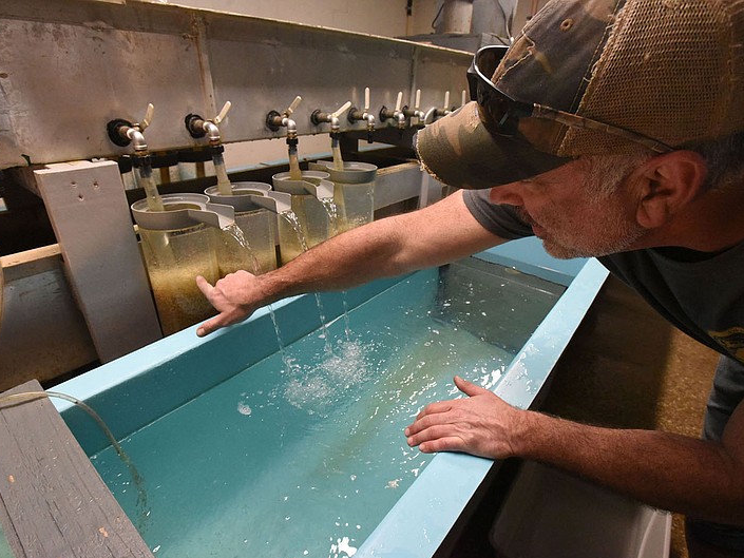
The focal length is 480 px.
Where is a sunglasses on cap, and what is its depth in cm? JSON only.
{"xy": [515, 109], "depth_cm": 33.5}
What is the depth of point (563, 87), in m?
0.317
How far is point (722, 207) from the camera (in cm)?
36.1
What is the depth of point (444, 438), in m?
0.464
